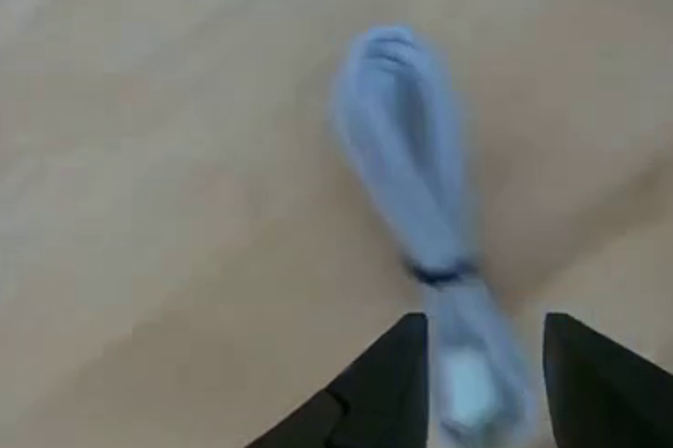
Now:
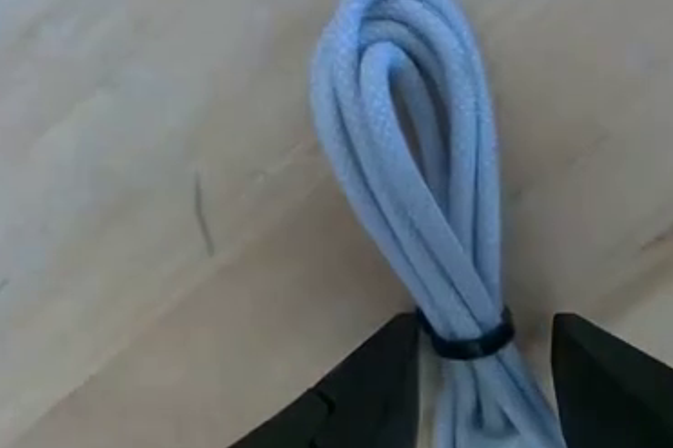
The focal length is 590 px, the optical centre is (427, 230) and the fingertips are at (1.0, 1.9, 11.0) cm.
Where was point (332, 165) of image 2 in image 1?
[345, 155]
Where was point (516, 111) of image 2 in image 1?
[468, 133]
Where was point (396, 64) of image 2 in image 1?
[391, 85]
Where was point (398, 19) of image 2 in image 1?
[390, 57]
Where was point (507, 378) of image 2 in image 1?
[476, 305]
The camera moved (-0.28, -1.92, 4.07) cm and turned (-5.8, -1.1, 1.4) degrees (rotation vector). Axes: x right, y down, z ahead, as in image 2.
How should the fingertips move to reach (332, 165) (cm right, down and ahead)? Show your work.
In image 1: (345, 155)
Lens distortion: small
With the camera's turn undone = (345, 155) rotated by (5.8, 1.1, -1.4) degrees = (353, 96)
Parallax in y = 96 − 165 = -69 px
Pixels from centre = 96 − 230 = -134 px
Depth = (focal length × move down − pixels from centre × move ahead) ÷ parallax = (590 × (-1.92) − (-134) × 4.07) ÷ (-69) = (-1132.8 − (-545.38)) ÷ (-69) = -587.42 ÷ (-69) = 8.5 cm
Right of the camera = (x − centre x) × depth ÷ focal length = (332 − 427) × 8.5 ÷ 590 = -1.4 cm
Down from the camera = (y − centre y) × depth ÷ focal length = (165 − 230) × 8.5 ÷ 590 = -0.9 cm
Offset = (right, down, depth) − fingertips = (-1.4, -0.9, 8.5) − (1.0, 1.9, 11.0) = (-2.4, -2.8, -2.5) cm
Would the fingertips close on that exact spot? no
